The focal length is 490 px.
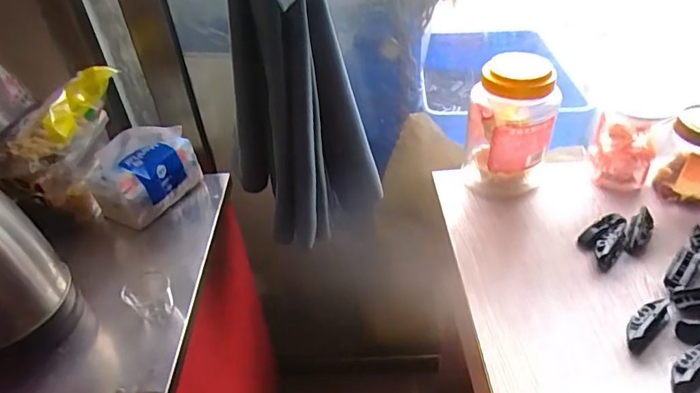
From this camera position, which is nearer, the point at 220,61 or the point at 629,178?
the point at 629,178

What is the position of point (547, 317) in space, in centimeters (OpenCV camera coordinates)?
(20.3, 12.4, 49.4)

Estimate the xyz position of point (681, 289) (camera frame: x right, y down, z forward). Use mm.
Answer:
(345, 97, 500)

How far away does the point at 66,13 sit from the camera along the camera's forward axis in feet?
2.505

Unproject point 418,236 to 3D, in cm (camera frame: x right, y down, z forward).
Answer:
(16.4, 9.6, 115.8)

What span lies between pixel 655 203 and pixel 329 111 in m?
0.485

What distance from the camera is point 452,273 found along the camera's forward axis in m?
1.157

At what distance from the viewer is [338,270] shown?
1.256m

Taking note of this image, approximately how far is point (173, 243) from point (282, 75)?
301 mm

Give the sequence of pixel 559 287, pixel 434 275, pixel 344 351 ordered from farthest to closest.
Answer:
pixel 344 351 > pixel 434 275 > pixel 559 287

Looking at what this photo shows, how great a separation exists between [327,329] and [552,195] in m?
0.777

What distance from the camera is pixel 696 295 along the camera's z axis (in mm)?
491

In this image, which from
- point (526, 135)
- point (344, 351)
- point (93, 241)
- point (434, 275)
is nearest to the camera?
point (526, 135)

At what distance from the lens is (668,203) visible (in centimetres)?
63.8

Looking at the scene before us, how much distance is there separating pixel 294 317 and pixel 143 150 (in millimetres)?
709

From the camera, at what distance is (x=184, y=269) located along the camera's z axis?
0.731m

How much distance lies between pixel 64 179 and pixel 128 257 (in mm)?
154

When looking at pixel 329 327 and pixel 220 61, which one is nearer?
pixel 220 61

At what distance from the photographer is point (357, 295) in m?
1.261

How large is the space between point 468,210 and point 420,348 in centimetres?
70.3

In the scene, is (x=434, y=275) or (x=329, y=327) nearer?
(x=434, y=275)

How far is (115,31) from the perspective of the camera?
892mm

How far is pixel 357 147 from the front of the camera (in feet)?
2.600
